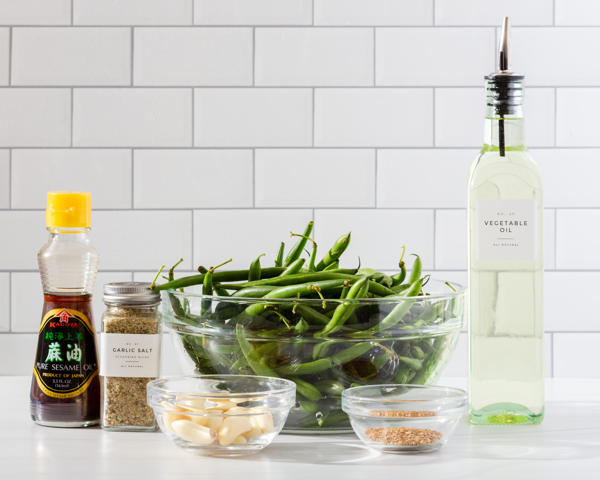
**Question:** How far is the small glass bowl of sesame seeds seen at [404, 416] from where the picture was taken? Tell me briefly.
**Answer:** 0.681 m or so.

**Question:** the surface at [505, 382] further than 1.4 m from cam
**Answer:** no

**Question:** Is the green bean seen at [314, 277] in excess of 0.4 m from the lens?
**Answer:** yes

**Question:** Give me the range from the camera to the small glass bowl of garlic seen at [221, 411]. Tell me briefly.
**Answer:** Somewhere near 0.671 m.

**Question:** How far does the camera sit from the surface at [479, 368]? Tell me briefly.
**Answer:** Estimated at 0.739 m.

**Question:** Along the viewing direction, how far away is the surface at [94, 389]? Tell me briefly.
**Answer:** I'd say 0.752 m.

**Question:** The vegetable oil bottle seen at [507, 260] closer than 0.4 m to the lens?
**Answer:** no

**Question:** How far apart are the green bean seen at [314, 277] and the glass spice jar seen at [129, 354] in real space, point to point? Tell me briefly.
**Answer:** Somewhere around 0.155 m.

